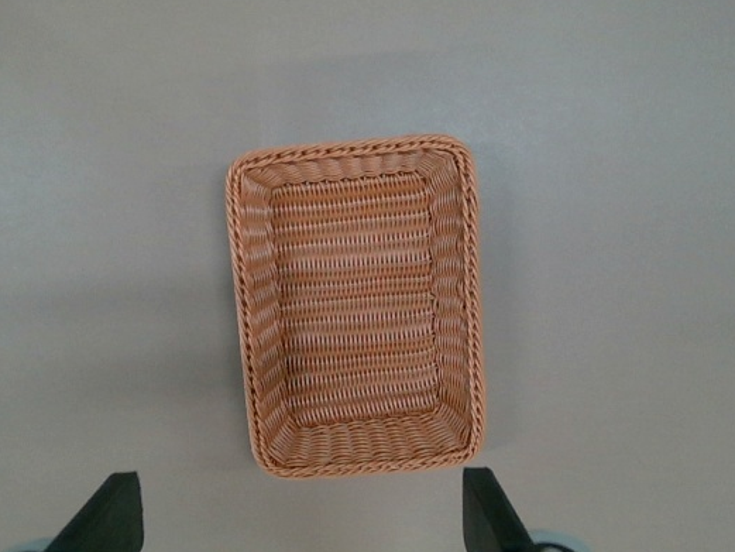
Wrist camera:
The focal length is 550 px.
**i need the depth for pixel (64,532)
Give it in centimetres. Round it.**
Its depth is about 11 centimetres.

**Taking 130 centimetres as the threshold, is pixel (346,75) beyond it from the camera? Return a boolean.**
false

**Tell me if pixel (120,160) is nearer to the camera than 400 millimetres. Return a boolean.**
false

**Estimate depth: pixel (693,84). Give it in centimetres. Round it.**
Somewhere near 58 centimetres.

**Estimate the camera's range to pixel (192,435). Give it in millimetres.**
Around 621 millimetres.

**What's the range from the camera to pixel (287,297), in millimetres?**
It's about 600 millimetres away.

